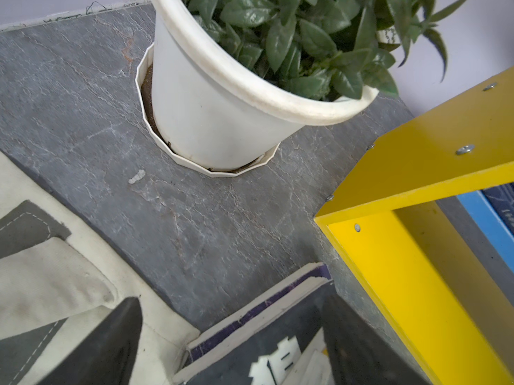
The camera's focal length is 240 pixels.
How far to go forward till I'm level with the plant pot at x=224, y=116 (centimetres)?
8.8cm
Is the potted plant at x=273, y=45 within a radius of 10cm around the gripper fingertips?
no
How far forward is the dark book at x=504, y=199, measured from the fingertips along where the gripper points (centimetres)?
6.1cm
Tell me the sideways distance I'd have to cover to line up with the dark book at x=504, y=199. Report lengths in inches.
6.8in right
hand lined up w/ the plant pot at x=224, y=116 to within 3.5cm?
no
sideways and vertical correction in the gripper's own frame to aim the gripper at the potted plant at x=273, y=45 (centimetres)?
2.5cm right, 9.0cm up
